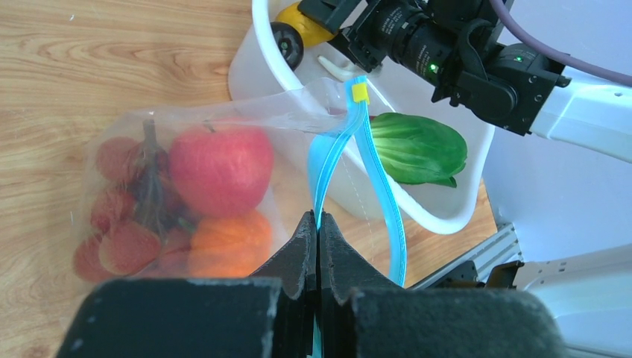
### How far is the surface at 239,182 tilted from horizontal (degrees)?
Around 28 degrees.

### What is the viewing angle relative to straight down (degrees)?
Around 36 degrees.

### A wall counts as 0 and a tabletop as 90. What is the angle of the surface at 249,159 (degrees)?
Around 85 degrees.

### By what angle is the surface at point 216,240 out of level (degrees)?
Around 40 degrees.

